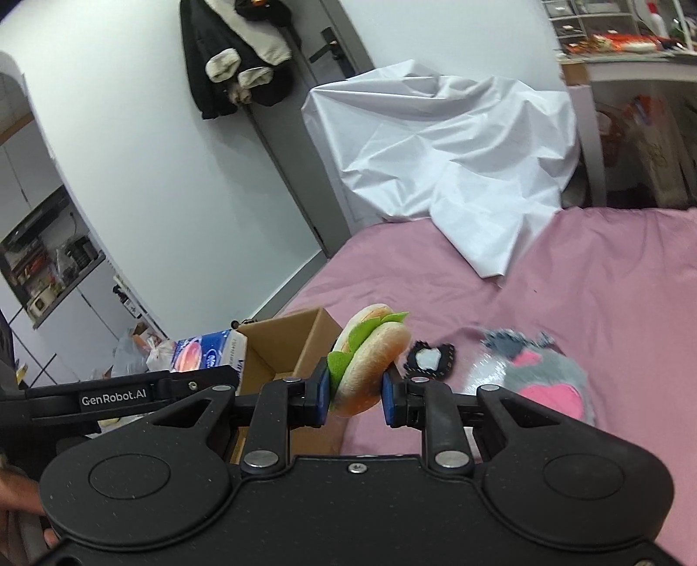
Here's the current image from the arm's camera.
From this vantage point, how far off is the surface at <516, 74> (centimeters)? About 67.0 cm.
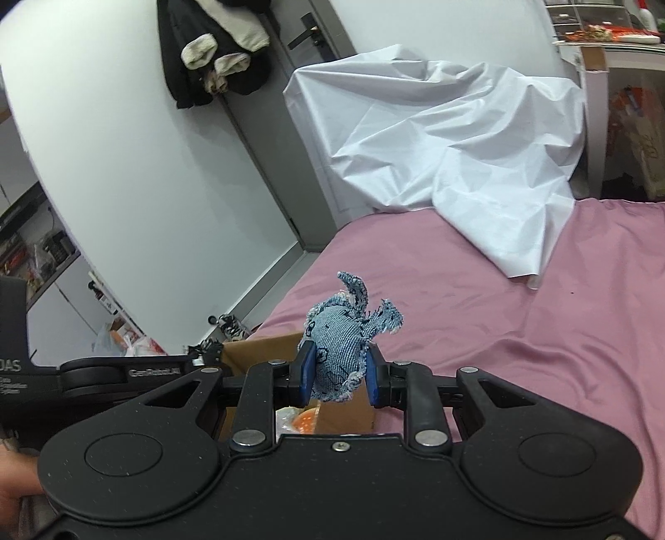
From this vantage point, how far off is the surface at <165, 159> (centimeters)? About 111.1 cm.
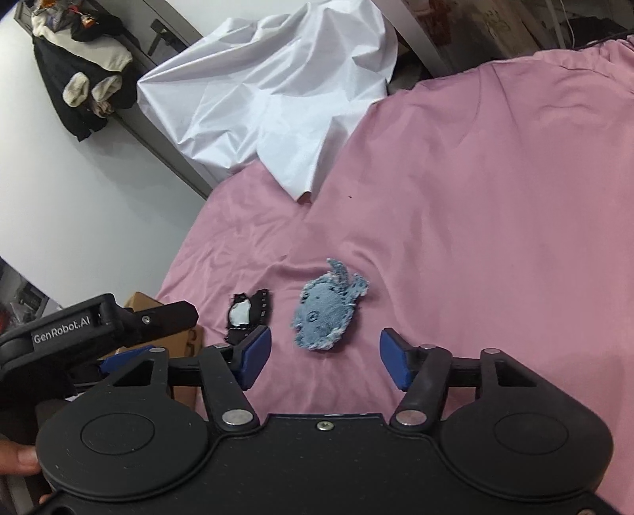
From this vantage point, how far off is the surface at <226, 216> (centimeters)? About 46.6 cm.
